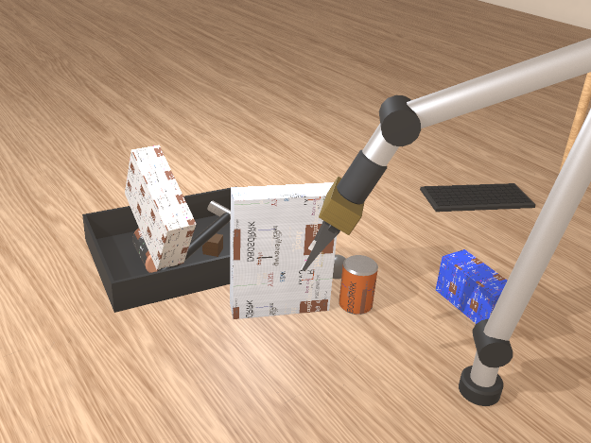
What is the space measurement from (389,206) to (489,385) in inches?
28.45

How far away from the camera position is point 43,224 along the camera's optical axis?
5.335 ft

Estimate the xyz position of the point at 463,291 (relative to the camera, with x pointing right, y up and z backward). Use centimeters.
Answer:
(36.3, -15.1, -139.4)

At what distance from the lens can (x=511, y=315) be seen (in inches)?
42.97

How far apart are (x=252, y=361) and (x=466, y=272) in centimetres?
49.7

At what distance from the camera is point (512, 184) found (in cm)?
193.0

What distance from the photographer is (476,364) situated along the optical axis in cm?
117.0

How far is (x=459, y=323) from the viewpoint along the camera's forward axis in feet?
4.536

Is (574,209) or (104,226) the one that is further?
(104,226)

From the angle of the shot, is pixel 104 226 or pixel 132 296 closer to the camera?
pixel 132 296

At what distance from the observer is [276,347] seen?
128.7 centimetres

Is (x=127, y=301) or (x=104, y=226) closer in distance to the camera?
(x=127, y=301)

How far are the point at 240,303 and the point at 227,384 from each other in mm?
193

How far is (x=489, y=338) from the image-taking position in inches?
44.22

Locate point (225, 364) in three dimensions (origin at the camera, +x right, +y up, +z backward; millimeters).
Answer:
(-134, -273, -1238)

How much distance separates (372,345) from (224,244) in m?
0.476

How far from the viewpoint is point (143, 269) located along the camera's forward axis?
1479 millimetres

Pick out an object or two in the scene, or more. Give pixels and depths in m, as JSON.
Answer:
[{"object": "keyboard", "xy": [477, 197], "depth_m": 1.844}, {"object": "box", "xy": [469, 284], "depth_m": 1.374}, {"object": "cube", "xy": [214, 246], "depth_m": 1.527}]
